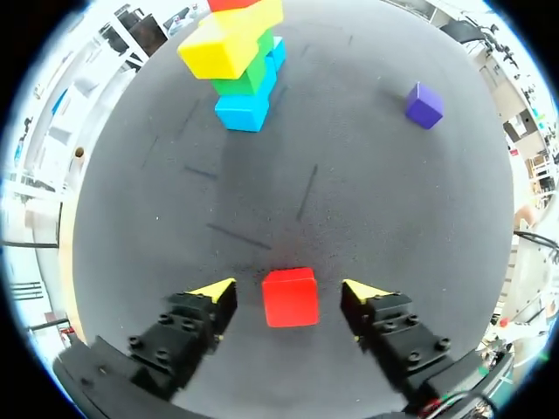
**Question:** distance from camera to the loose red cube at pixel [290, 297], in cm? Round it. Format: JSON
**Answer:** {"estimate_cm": 9}

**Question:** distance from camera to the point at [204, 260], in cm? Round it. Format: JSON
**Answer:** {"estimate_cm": 13}

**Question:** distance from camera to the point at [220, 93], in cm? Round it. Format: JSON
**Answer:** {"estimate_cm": 11}

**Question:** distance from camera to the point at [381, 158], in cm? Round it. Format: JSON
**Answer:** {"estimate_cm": 13}

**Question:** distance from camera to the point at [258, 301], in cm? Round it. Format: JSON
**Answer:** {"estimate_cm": 12}

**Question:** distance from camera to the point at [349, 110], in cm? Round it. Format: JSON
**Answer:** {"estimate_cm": 14}

